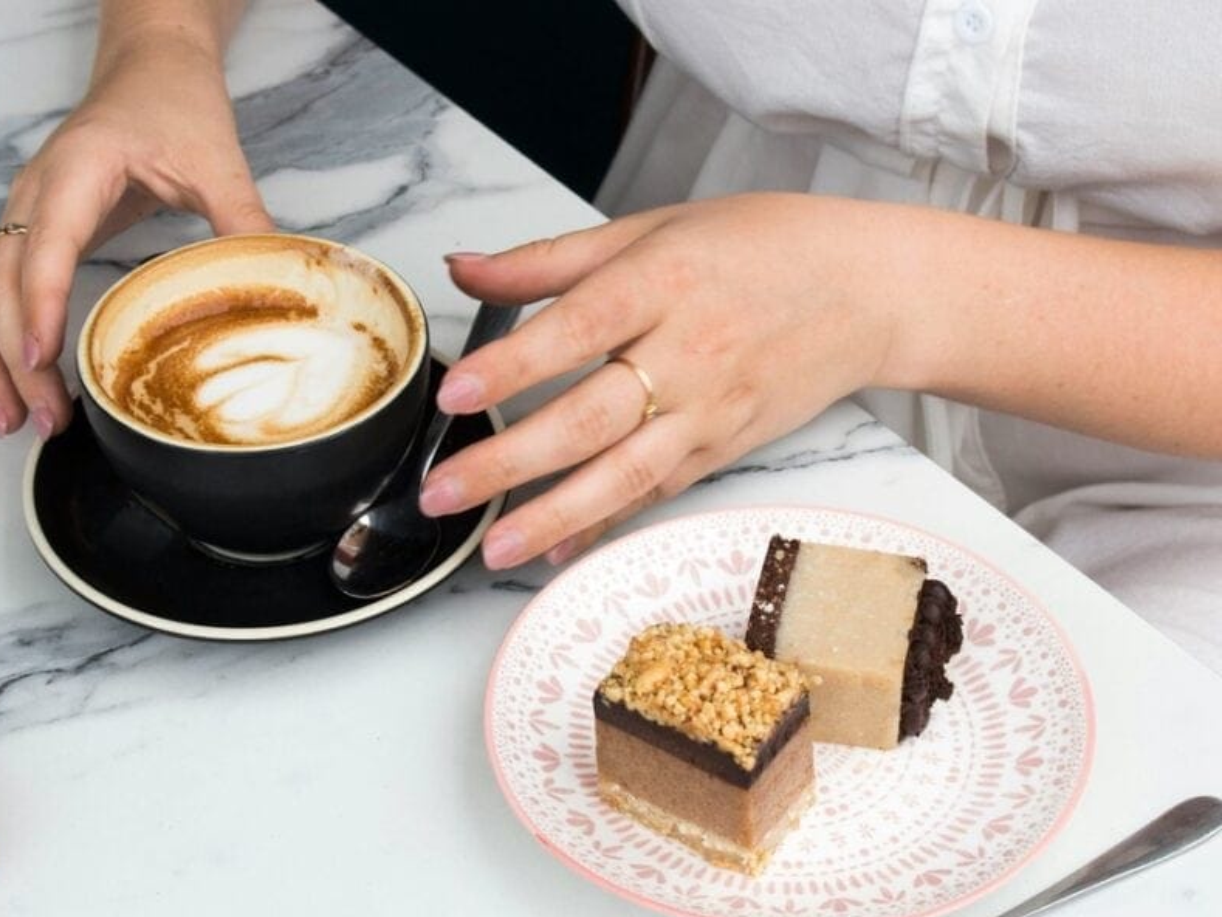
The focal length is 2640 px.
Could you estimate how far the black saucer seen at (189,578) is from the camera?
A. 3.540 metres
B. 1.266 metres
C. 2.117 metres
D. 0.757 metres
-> D
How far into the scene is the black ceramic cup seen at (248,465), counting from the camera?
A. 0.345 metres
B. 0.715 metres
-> B
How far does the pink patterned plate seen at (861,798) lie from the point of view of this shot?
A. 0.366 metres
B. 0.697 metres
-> B
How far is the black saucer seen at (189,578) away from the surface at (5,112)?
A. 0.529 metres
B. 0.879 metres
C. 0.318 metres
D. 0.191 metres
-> C
